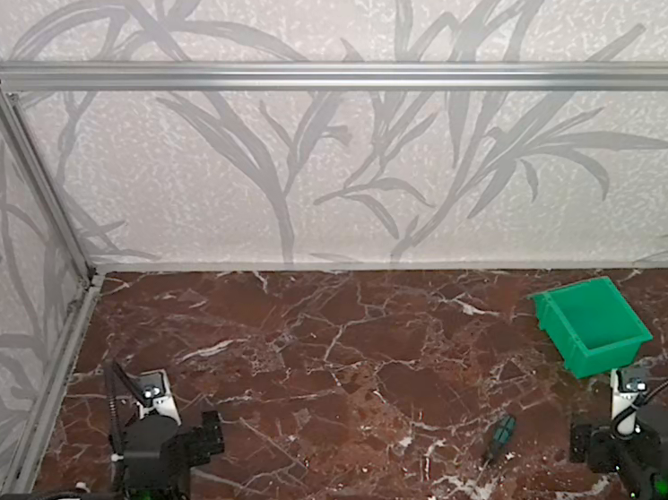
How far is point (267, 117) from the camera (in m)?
1.039
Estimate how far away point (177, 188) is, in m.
1.142
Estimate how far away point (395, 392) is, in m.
1.065
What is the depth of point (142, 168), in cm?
110.7
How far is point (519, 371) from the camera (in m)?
1.092
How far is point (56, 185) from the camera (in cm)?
111.5
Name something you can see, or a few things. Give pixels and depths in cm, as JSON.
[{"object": "green black screwdriver", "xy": [507, 430], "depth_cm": 99.7}, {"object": "green plastic bin", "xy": [590, 325], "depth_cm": 105.2}]
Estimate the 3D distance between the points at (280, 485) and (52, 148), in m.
0.657
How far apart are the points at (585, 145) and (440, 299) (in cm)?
35.4
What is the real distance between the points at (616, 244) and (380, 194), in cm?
46.8
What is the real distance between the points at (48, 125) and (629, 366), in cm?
101.6
